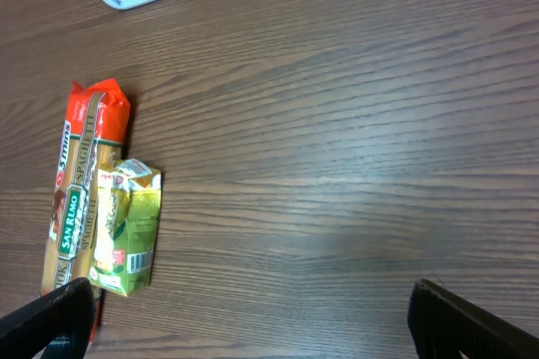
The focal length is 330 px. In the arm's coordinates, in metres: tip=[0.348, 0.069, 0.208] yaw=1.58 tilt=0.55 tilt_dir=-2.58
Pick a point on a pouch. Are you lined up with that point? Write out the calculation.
Pouch: at (125, 228)
Spot straight below the gripper: (323, 223)
Offset right in the picture ≈ -0.194 m
Offset up in the picture ≈ -0.010 m
Picture right, in the arm's axes = (cos(yaw), sin(yaw)) = (cos(1.58), sin(1.58)) = (-0.009, 1.000)
Picture up, in the arm's axes = (-sin(yaw), cos(yaw)) = (-1.000, -0.009)
Move = offset right · picture right + offset up · picture up = -0.194 · (-0.009, 1.000) + (-0.010) · (-1.000, -0.009) = (0.012, -0.194) m
New position = tip + move = (0.348, 0.069) + (0.012, -0.194) = (0.360, -0.125) m
Distance to move = √(0.012² + (-0.194)²) = 0.194 m
Lined up (within 0.02 m)? 0.194 ≥ 0.02, so no
